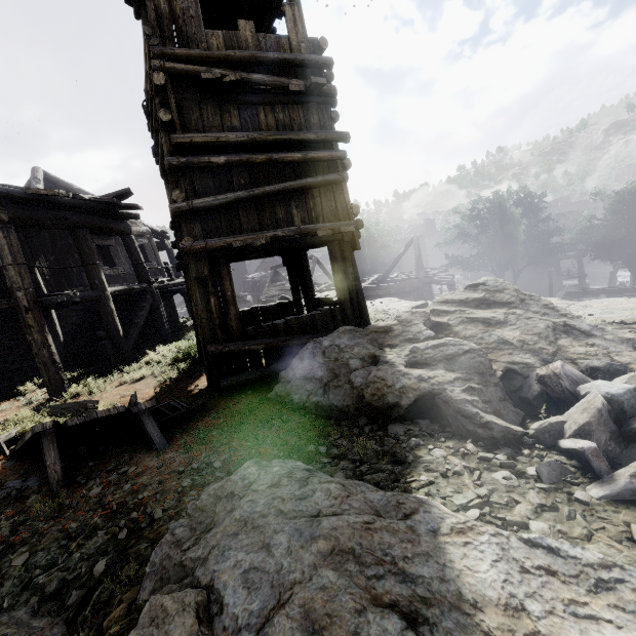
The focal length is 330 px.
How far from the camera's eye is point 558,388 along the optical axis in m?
3.77

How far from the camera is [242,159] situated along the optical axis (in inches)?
247

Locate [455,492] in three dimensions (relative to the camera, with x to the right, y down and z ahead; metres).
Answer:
(1.27, 1.61, 3.02)

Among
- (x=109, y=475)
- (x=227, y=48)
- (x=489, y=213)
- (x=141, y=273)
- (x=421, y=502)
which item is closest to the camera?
(x=421, y=502)

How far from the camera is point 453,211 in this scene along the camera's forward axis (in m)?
33.8

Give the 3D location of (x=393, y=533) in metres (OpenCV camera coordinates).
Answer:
(0.41, 1.18, 1.79)

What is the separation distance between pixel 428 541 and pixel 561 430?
2.56 m

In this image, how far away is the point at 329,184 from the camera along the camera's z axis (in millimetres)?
7074

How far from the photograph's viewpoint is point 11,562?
10.5 feet

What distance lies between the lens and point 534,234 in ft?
109

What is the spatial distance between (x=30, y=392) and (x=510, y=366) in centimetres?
1165

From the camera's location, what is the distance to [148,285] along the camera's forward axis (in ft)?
39.7

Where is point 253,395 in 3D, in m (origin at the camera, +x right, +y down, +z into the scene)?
(-1.19, 1.44, 6.12)

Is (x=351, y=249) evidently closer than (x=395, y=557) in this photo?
No

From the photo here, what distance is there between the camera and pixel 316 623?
4.89 ft

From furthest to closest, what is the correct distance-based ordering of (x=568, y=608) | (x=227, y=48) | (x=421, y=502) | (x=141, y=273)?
(x=141, y=273), (x=227, y=48), (x=421, y=502), (x=568, y=608)

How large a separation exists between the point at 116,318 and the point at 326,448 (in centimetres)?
900

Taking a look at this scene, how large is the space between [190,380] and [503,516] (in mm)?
6876

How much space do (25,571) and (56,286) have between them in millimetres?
10448

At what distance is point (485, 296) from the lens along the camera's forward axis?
5732 millimetres

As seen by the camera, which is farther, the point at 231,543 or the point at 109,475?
the point at 109,475

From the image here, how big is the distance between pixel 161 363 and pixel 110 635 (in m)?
7.96

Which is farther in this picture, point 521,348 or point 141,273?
point 141,273
